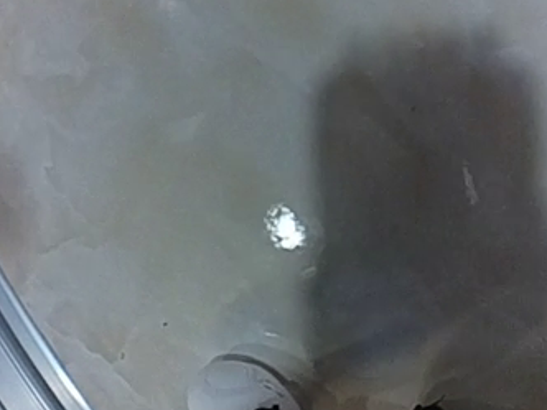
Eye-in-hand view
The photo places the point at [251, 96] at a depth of 9.7 centimeters.
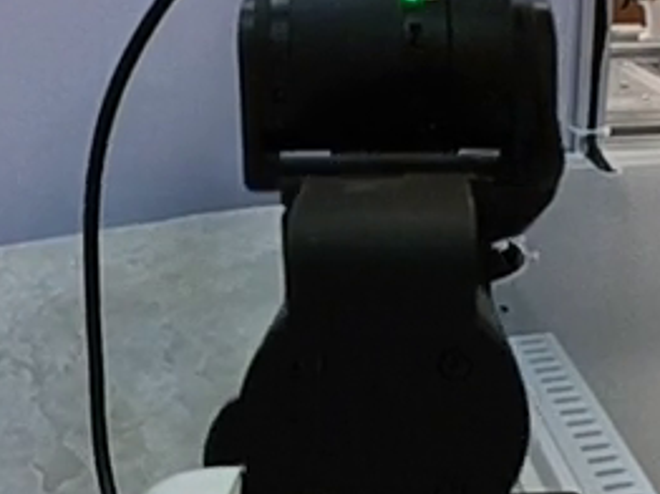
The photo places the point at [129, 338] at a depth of 58.8 centimeters.
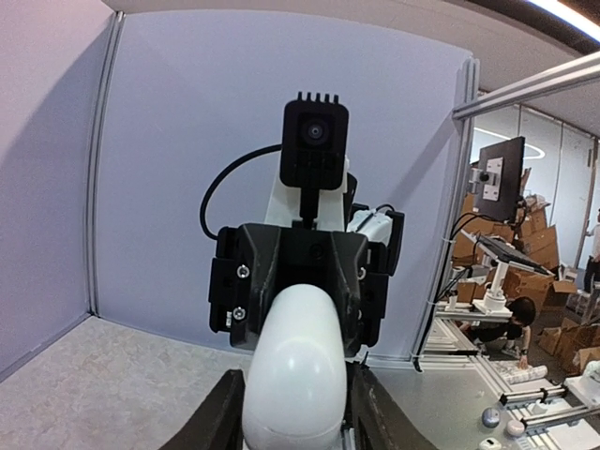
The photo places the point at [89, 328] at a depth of 75.0 centimeters.
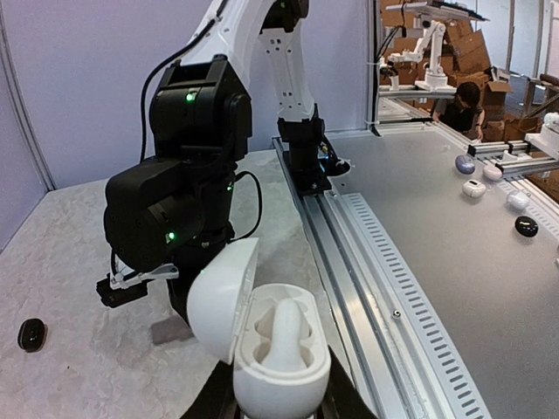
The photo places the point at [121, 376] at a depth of 28.4 centimeters.
